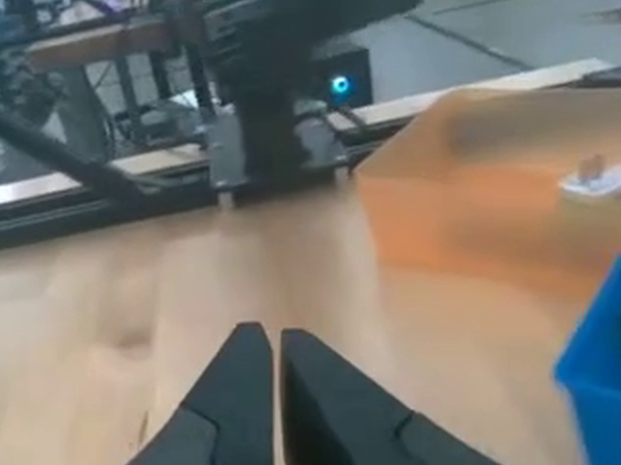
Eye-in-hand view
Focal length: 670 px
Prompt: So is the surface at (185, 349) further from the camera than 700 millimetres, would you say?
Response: Nope

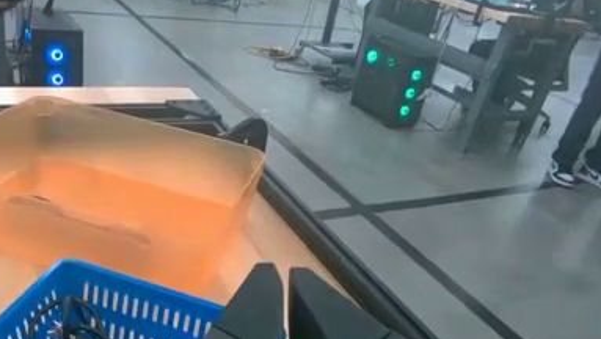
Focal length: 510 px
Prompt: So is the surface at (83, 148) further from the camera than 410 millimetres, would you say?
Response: Yep

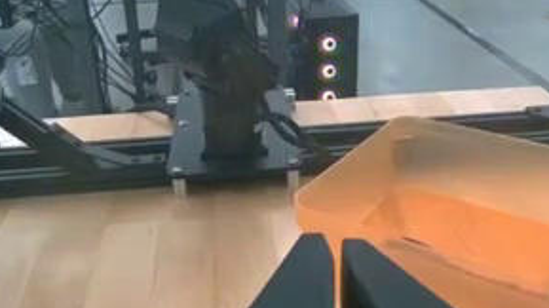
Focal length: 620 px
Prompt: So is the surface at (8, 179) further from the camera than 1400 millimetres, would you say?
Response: Nope

